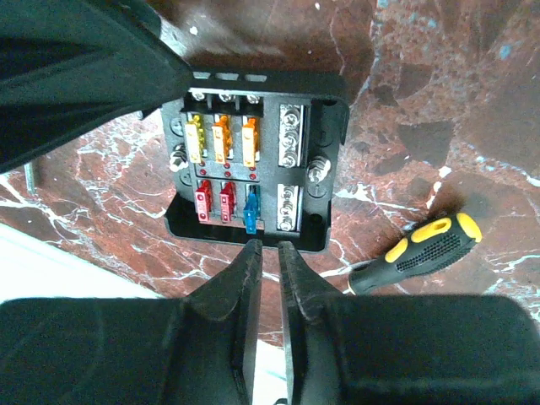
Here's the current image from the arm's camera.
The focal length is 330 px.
| the screwdriver at (434, 246) width, estimated (inches) | 0.9 |
| the screwdriver at (434, 246) camera depth (inches) | 6.9 |
| depth of the blue fuse at (251, 204) (inches) | 6.4 |
